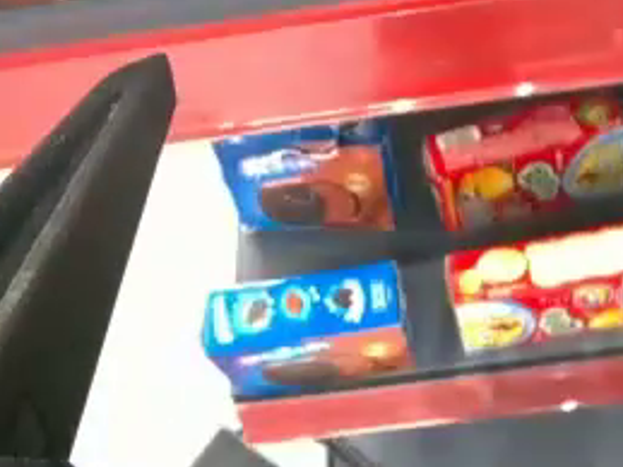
(1) Checking: how far is the dark blue cracker box located at (x=301, y=333) from my camera right now?
Solution: 20.4 inches.
